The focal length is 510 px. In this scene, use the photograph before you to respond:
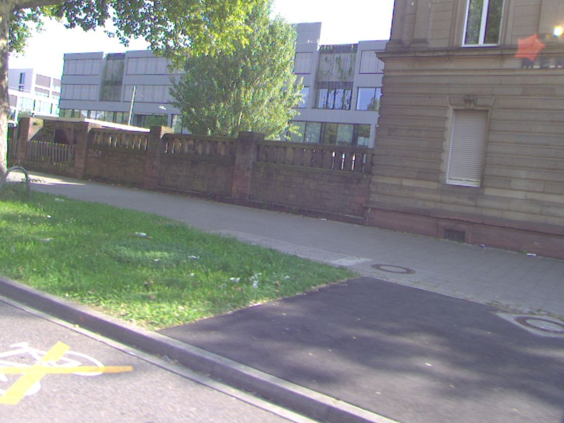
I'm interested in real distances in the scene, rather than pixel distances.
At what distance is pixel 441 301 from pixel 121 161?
18.0 m

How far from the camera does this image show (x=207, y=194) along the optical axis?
1932cm

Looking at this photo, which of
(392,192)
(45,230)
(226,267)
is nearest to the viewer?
(226,267)

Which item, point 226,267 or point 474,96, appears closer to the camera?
point 226,267

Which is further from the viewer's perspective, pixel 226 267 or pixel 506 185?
pixel 506 185

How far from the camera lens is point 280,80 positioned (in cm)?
3452

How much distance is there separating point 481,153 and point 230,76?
22.6 metres

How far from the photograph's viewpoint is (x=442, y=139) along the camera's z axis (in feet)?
47.8

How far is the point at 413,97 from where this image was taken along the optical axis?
15.0 metres

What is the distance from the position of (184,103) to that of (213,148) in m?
15.5

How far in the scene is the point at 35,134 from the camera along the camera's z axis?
2616 cm

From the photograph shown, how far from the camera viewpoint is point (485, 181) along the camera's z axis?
13923 millimetres

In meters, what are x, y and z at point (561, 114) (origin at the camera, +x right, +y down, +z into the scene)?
(7.22, -2.40, 12.89)

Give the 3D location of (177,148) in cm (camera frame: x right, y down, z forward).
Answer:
(-421, -245, 2058)

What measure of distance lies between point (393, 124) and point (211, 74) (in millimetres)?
20151

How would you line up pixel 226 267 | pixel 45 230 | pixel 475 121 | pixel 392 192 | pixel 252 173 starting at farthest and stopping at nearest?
1. pixel 252 173
2. pixel 392 192
3. pixel 475 121
4. pixel 45 230
5. pixel 226 267

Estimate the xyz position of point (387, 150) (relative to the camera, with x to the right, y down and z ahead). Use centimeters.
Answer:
(325, -181, 1548)

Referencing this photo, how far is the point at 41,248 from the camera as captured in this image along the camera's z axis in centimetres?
703

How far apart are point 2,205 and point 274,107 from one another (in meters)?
26.0

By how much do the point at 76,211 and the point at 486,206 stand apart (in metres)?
10.4

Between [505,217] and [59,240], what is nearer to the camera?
[59,240]

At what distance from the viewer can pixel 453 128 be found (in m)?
14.7

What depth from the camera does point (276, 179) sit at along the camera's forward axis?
699 inches
